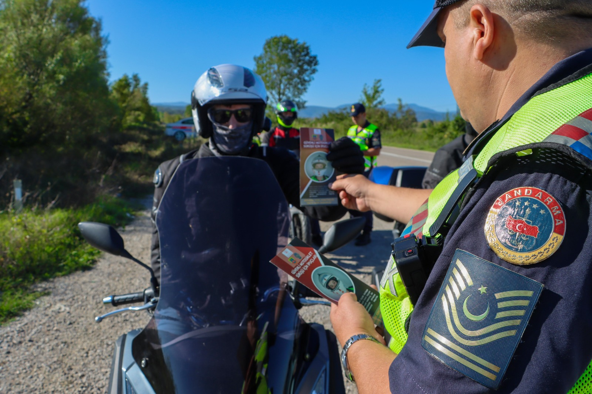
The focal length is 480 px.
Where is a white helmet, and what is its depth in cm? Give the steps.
Location: (228, 94)
Endpoints: (191, 102), (265, 87)
Apparent size = sqrt((265 - 191)^2 + (102 - 87)^2) = 76 px
Physical size ≈ 24.8 cm
Distance from the camera = focal length * physical size / apparent size = 480 * 24.8 / 76 = 156.6 cm
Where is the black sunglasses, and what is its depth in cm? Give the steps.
Location: (228, 114)
Endpoints: (208, 115), (251, 115)
Apparent size = 251 - 208 = 43 px
Physical size ≈ 14.9 cm
Distance from the camera = focal length * physical size / apparent size = 480 * 14.9 / 43 = 166.3 cm
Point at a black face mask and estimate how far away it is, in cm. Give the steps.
Location: (231, 138)
Endpoints: (212, 138), (250, 135)
Apparent size = sqrt((250 - 212)^2 + (138 - 135)^2) = 38 px
Physical size ≈ 13.2 cm
Distance from the camera = focal length * physical size / apparent size = 480 * 13.2 / 38 = 166.7 cm
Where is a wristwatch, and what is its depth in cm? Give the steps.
Location: (347, 347)
Endpoints: (343, 373), (362, 333)
Apparent size = sqrt((362 - 343)^2 + (373 - 333)^2) = 44 px
Physical size ≈ 7.7 cm
Distance from the camera = focal length * physical size / apparent size = 480 * 7.7 / 44 = 84.0 cm
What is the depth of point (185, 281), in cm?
109.3
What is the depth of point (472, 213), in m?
0.680
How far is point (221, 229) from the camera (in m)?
1.122
